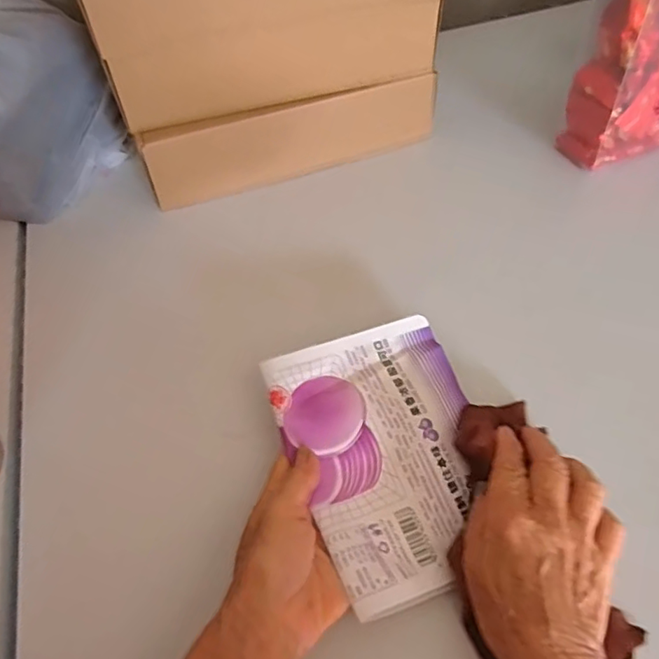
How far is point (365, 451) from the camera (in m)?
0.37
